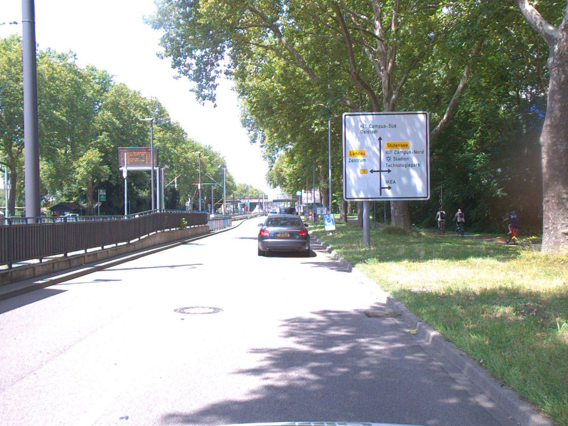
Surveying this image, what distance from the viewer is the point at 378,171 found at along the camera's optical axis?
21.8m

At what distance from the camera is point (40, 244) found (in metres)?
12.6

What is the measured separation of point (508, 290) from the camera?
9209 mm

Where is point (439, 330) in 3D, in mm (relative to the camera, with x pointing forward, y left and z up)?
(7091, -1933, -1388)

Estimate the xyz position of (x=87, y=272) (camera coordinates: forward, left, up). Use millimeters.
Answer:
(13690, 4663, -1332)

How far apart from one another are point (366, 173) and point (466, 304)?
14.0 meters

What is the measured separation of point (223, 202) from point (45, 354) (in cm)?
6781

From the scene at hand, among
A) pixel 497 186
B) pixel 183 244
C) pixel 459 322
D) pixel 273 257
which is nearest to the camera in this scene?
pixel 459 322

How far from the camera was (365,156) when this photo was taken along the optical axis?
71.9 feet

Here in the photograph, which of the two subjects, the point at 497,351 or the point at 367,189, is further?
the point at 367,189

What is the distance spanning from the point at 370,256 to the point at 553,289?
8266mm

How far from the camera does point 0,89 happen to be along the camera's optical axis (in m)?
48.2

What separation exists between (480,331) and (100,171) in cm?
7875

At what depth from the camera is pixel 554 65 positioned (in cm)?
1304

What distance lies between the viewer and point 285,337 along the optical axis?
7317 mm

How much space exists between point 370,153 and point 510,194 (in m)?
25.8

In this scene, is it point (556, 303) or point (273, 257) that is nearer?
point (556, 303)

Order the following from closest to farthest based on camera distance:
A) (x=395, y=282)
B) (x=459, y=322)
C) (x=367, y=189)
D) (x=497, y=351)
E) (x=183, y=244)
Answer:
1. (x=497, y=351)
2. (x=459, y=322)
3. (x=395, y=282)
4. (x=367, y=189)
5. (x=183, y=244)

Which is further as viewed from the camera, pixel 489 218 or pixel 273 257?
pixel 489 218

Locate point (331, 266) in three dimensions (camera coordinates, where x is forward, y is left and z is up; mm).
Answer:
(16738, -1389, -1474)

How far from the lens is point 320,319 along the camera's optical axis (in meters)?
8.44

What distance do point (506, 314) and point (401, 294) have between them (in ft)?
7.86

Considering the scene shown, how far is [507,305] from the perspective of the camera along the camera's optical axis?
790 cm
